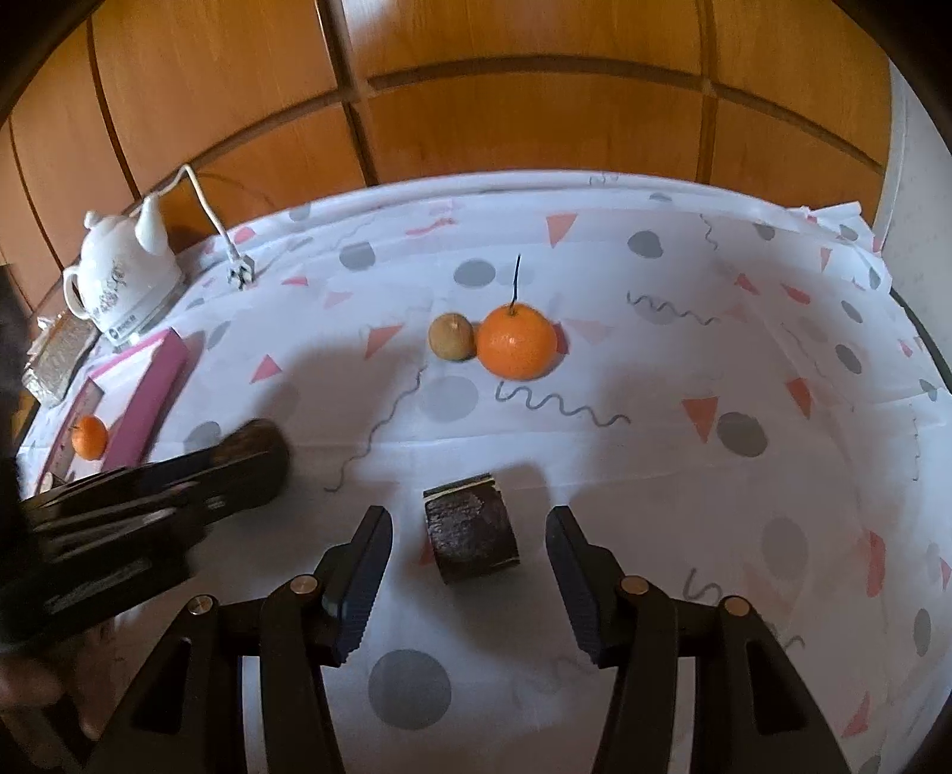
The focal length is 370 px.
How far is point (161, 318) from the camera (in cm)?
33.5
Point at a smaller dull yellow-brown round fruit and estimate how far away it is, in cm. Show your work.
Location: (451, 331)
Endpoints: (448, 313), (453, 360)
Span in the image = √((453 - 448)² + (360 - 313)²) = 47 px
Real span ≈ 2.6 cm
Distance from the camera = focal length × real span / span in the image = 370 × 2.6 / 47 = 20.5 cm
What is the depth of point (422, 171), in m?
0.341
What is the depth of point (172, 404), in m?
0.214
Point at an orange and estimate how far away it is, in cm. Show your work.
Location: (517, 342)
Endpoints: (476, 341), (557, 341)
Span in the image = 557 - 476 = 81 px
Real span ≈ 4.1 cm
Distance from the camera = focal length × real span / span in the image = 370 × 4.1 / 81 = 18.7 cm
